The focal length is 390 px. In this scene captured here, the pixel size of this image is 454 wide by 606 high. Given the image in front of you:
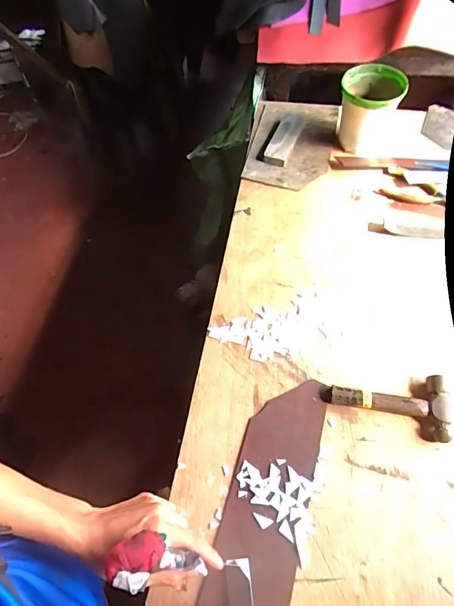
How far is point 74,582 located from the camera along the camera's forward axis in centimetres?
38.9

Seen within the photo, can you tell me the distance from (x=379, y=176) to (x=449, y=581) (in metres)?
0.649

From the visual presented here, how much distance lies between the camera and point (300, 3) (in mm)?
873

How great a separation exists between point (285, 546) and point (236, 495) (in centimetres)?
8.0

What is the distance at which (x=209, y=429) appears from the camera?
54.3cm

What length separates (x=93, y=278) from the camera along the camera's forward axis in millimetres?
1648

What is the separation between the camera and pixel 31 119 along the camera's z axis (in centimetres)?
217.8

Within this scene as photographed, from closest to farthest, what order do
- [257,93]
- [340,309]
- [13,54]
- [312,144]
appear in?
[340,309], [312,144], [257,93], [13,54]

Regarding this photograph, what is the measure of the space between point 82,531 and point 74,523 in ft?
0.039

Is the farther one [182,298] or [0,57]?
[0,57]

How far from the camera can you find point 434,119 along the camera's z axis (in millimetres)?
825

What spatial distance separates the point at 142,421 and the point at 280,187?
100.9 cm

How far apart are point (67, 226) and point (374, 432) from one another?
171.3 centimetres

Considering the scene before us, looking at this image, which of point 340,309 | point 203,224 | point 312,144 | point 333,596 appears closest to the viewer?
point 333,596

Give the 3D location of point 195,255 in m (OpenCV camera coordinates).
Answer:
(-0.112, -0.167, 1.357)

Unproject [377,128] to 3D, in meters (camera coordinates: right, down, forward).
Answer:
(0.316, -0.367, 0.810)

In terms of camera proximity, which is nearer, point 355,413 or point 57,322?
point 355,413

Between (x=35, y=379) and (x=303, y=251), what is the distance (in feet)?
3.811

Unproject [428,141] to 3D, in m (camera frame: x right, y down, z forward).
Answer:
(0.431, -0.344, 0.824)

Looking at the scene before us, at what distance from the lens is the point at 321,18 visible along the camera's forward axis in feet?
2.884

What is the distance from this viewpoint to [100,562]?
36.6cm

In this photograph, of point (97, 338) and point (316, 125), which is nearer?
point (316, 125)

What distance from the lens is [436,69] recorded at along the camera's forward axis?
0.843 metres
